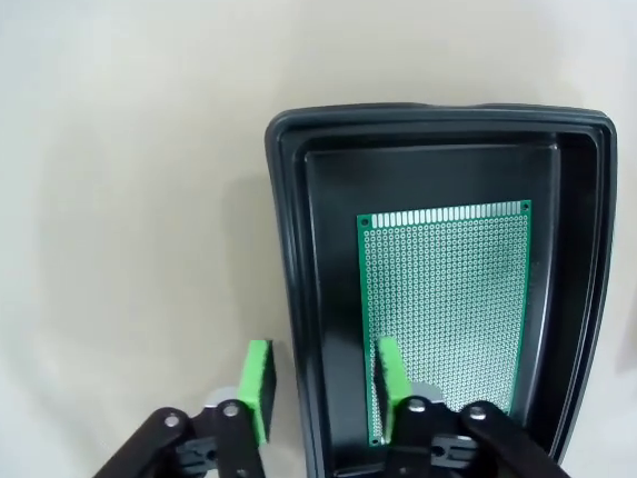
[INFO] viewer distance to the spot at column 109, row 364: 16.8 centimetres.
[INFO] spatial distance the spot at column 146, row 434 to the spot at column 30, row 237: 11.2 centimetres.
[INFO] distance the spot at column 109, row 364 to the spot at column 171, row 143: 10.8 centimetres.
[INFO] depth of the spot at column 30, row 237: 15.0 centimetres.
[INFO] depth at the spot at column 171, row 143: 14.6 centimetres.
[INFO] distance from camera to the spot at column 587, row 456: 21.4 centimetres.
